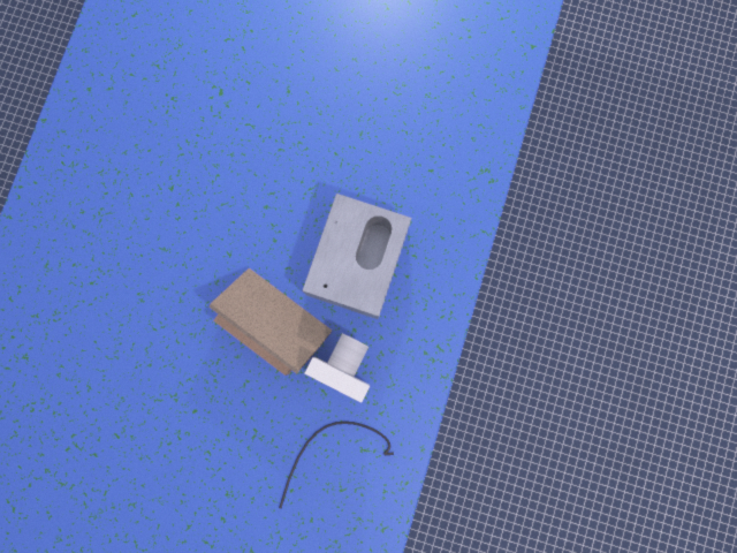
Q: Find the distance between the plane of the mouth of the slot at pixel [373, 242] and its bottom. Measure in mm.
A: 59
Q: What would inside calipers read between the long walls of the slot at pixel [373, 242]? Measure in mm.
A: 38
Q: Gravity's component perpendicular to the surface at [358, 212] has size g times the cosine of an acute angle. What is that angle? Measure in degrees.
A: 0
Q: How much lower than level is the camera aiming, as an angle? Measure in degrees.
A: 82
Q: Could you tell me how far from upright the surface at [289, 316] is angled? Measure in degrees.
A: 54
